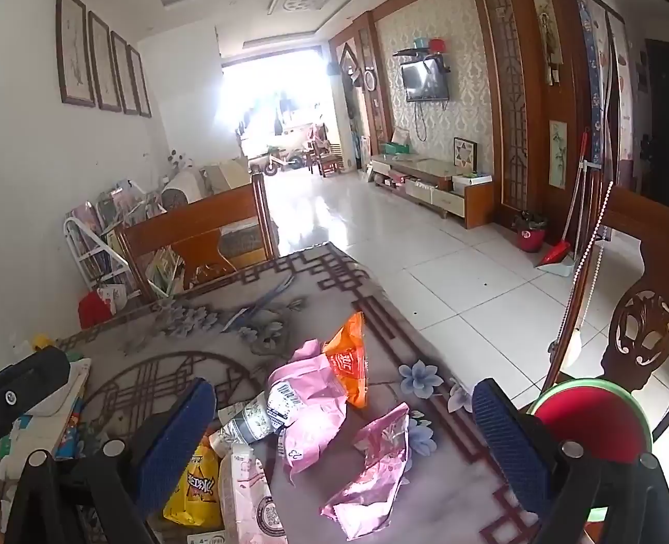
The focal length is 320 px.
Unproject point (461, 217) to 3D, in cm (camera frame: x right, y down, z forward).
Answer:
(116.4, -52.0, 275.3)

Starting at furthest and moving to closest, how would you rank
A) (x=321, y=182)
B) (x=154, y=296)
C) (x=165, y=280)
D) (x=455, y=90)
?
(x=321, y=182)
(x=455, y=90)
(x=165, y=280)
(x=154, y=296)

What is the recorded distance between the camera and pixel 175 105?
2.939m

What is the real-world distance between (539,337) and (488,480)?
1.403 meters

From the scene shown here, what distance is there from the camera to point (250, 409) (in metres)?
0.333

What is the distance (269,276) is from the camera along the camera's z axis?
0.722 meters

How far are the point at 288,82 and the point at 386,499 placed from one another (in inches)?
228.45

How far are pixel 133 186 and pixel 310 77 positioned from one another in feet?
14.444

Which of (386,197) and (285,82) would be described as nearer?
(386,197)

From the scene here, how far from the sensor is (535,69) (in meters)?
1.551

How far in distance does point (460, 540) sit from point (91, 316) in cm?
122.1

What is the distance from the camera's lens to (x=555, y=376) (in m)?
0.604

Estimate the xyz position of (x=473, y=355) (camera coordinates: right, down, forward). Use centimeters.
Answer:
(65.2, 38.4, 134.7)

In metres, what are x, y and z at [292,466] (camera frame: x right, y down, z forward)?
(-0.045, 0.200, 0.283)

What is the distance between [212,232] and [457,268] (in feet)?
5.516

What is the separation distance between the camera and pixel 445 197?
2673 mm

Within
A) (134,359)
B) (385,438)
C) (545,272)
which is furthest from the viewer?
(545,272)

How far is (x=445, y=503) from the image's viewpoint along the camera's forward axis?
23.9 centimetres

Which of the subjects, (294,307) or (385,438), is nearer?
(385,438)

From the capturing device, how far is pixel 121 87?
66.68 inches

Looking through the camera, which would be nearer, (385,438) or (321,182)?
(385,438)

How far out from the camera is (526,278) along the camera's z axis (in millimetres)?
1764

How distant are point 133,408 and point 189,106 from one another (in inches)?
143.68
